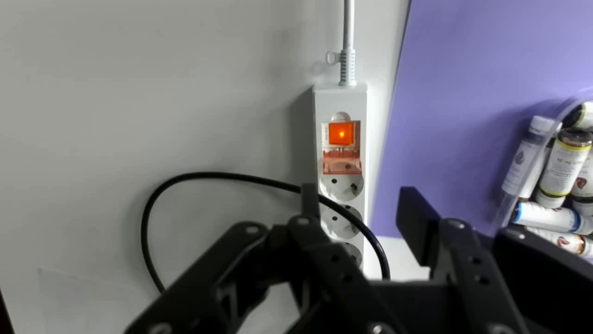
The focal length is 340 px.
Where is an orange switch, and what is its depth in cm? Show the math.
Location: (340, 128)
Edge pixels: (329, 133), (353, 133)
Apparent size = 353 - 329 = 24 px
True size ≈ 2.1 cm
Depth = focal length * true size / apparent size = 340 * 2.1 / 24 = 29.8 cm
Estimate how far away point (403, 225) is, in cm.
16.2
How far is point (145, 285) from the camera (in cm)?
44.6
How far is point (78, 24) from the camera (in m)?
0.321
